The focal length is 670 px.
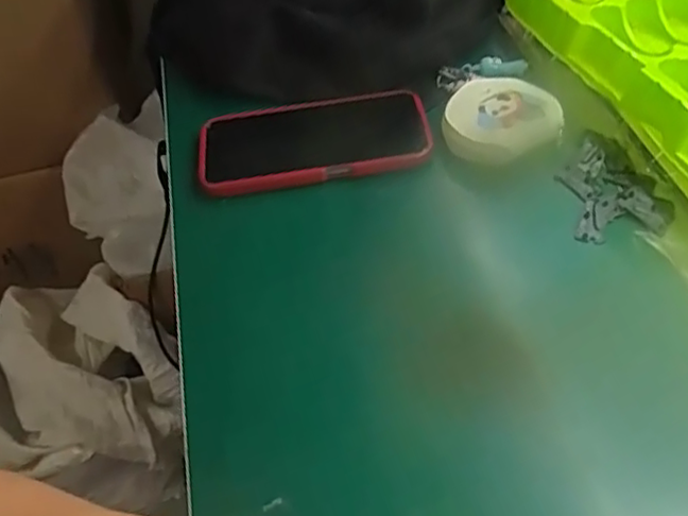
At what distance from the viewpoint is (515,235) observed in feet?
1.42

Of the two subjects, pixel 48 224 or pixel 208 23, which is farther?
pixel 48 224

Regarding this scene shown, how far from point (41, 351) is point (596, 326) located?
76.6cm

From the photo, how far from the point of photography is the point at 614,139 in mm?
467

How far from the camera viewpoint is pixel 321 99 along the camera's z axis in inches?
20.33

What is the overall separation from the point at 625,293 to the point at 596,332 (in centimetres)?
3.3

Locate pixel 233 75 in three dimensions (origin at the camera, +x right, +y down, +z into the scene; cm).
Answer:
(-9.1, -14.9, 55.0)

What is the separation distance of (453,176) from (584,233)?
3.67 inches

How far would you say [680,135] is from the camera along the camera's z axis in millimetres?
402

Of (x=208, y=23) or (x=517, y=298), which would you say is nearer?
(x=517, y=298)

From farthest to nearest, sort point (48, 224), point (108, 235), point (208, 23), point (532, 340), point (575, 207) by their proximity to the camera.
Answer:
point (48, 224), point (108, 235), point (208, 23), point (575, 207), point (532, 340)

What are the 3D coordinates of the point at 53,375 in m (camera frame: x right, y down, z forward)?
(-0.391, 0.158, 0.906)

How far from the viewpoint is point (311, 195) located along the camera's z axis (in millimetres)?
475

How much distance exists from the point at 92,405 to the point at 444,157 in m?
0.67

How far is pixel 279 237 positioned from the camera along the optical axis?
462 mm

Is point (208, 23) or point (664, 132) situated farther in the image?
point (208, 23)

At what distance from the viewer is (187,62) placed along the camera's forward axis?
1.942ft

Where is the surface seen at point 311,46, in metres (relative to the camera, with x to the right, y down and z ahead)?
(-0.025, -0.165, 0.526)

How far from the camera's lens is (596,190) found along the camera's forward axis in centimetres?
44.4

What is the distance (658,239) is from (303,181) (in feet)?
0.77

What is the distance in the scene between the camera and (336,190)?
1.554 ft

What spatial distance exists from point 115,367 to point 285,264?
565mm

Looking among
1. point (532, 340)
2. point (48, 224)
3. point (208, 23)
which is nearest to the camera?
point (532, 340)
